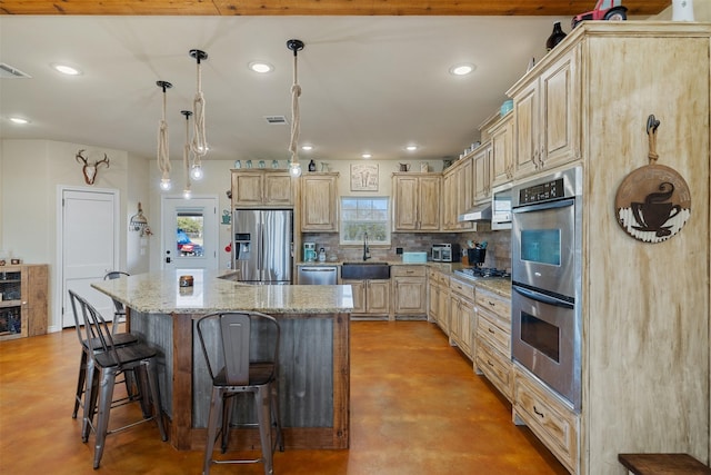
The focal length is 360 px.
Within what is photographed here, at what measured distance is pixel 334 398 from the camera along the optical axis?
226 cm

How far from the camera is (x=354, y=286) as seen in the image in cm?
549

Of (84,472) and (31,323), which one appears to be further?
(31,323)

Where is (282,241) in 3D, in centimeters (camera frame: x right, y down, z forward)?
(-111, 7, 544)

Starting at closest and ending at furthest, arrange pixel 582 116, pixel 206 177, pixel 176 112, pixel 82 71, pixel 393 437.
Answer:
pixel 582 116 < pixel 393 437 < pixel 82 71 < pixel 176 112 < pixel 206 177

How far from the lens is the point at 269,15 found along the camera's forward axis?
2104 mm

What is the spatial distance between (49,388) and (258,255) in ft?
9.22

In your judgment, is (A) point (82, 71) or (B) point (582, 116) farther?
(A) point (82, 71)

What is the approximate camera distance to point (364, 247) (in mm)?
6090

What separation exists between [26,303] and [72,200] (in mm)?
1489

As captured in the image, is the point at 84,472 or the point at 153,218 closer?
the point at 84,472

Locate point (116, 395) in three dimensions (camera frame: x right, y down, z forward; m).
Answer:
(-2.04, 1.35, 3.04)

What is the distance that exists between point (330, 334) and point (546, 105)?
6.18 feet

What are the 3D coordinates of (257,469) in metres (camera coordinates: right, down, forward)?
(-0.57, 1.34, 2.06)

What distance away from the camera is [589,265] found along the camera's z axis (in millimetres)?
1757

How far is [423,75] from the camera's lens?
294 centimetres

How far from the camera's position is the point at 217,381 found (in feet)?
6.27

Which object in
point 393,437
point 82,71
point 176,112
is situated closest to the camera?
point 393,437

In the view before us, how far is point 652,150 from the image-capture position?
1.73m

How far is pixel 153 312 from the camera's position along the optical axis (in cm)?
204

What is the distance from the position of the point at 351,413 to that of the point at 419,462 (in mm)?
694

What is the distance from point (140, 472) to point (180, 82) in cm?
290

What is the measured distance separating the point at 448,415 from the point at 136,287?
8.58ft
